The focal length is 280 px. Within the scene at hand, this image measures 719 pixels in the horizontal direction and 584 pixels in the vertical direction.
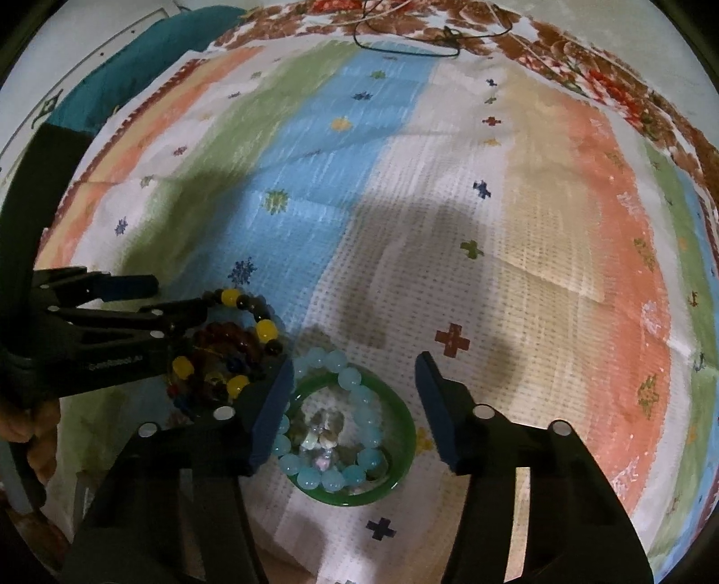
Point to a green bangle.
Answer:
[404, 431]

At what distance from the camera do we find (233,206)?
198mm

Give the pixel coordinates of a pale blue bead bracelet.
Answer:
(341, 373)

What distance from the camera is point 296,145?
0.720 ft

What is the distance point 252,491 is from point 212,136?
0.334 m

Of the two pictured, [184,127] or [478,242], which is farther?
[184,127]

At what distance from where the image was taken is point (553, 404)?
12.5 cm

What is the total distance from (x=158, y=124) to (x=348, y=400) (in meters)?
0.475

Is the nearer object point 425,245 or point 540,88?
point 425,245

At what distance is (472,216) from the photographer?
0.173 metres

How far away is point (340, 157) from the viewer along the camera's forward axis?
20.4 centimetres

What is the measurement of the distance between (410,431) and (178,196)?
0.270 metres

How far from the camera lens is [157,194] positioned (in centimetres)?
21.7

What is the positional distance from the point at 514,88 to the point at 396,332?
364 mm

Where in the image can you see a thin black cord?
(404, 40)

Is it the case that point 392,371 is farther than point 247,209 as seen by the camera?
No

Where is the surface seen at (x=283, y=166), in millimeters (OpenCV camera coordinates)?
(-63, -106, 208)

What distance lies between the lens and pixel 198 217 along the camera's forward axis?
0.199 metres

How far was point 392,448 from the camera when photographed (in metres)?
0.126

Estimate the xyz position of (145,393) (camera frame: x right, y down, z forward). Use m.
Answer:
(-0.153, 0.072, 0.145)
